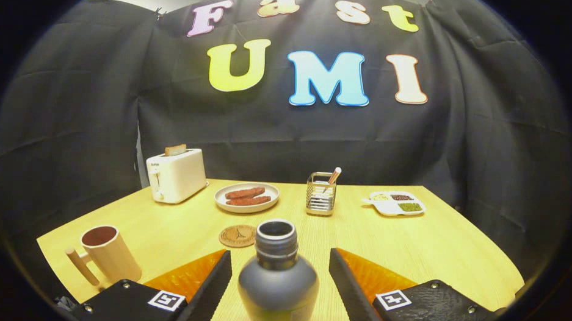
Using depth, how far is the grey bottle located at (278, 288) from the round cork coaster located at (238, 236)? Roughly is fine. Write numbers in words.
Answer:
thirty-one centimetres
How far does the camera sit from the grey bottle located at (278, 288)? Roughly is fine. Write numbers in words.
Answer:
ten centimetres
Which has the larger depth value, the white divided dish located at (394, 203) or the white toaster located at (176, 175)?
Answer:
the white toaster
